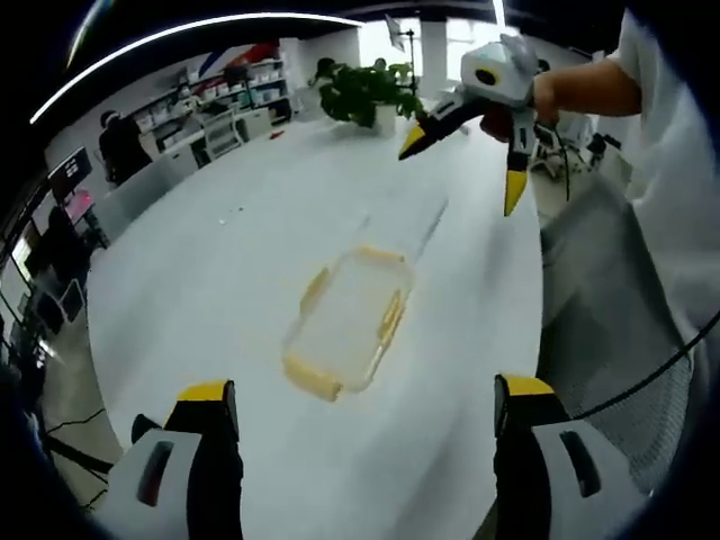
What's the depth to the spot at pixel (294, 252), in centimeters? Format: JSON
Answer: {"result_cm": 36.1}
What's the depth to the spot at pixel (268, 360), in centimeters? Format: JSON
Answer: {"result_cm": 24.3}
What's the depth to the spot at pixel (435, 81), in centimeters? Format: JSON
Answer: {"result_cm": 389.9}
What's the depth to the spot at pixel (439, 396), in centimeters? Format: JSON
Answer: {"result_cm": 20.6}
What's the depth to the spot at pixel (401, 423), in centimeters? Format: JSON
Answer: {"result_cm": 19.2}
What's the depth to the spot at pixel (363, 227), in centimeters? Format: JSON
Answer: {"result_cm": 39.0}
